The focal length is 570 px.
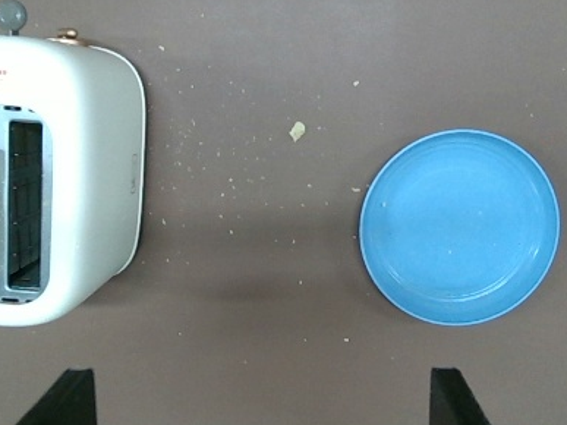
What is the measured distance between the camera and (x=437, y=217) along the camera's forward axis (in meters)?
0.576

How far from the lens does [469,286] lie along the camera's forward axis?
0.588 metres

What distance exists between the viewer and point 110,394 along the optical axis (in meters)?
0.635

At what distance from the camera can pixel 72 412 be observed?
0.466ft

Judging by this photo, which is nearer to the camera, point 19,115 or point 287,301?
point 19,115

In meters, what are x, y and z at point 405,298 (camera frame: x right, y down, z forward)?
(0.124, 0.086, 0.584)

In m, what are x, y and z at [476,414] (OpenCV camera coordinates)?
(0.043, 0.044, 0.127)

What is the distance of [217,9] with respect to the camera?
21.55 inches

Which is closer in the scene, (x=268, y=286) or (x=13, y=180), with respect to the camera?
(x=13, y=180)

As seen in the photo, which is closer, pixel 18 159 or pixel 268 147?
pixel 18 159

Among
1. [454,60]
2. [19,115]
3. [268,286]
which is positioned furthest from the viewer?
[268,286]

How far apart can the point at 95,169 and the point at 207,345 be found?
255 mm

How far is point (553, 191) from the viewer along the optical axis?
54.4 centimetres

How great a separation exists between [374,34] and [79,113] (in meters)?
0.291

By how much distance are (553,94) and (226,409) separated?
1.557 feet

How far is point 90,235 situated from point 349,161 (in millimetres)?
259

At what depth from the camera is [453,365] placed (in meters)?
0.612

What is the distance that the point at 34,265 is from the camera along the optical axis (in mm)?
480

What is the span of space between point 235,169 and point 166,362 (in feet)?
0.729

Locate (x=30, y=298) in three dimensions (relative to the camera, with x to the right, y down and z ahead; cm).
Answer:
(-19.3, 6.4, 44.3)

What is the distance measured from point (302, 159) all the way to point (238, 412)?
0.284 meters

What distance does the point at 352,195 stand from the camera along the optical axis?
0.580 metres

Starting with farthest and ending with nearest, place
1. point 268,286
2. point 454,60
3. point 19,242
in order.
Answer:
point 268,286
point 454,60
point 19,242
